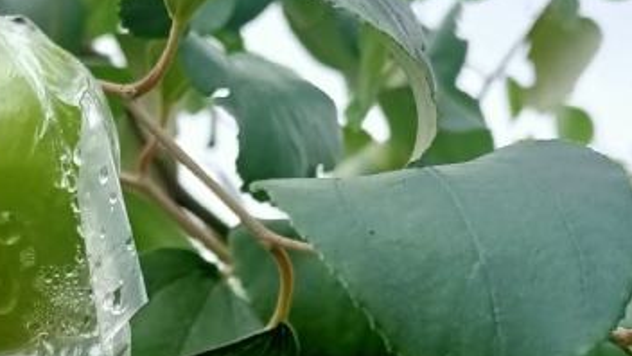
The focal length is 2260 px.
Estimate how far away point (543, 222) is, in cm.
39.1
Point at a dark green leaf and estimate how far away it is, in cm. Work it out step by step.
Location: (483, 267)
Opposite edges: (295, 223), (629, 293)
Apparent span = sqrt((629 - 295)**2 + (293 - 223)**2) = 341 px
True span ~ 5.8 cm
Depth = focal length * true span / apparent span = 2260 * 5.8 / 341 = 38.4 cm
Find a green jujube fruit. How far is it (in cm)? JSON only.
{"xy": [4, 234], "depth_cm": 45.4}
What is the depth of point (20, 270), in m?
0.456
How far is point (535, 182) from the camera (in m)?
0.401
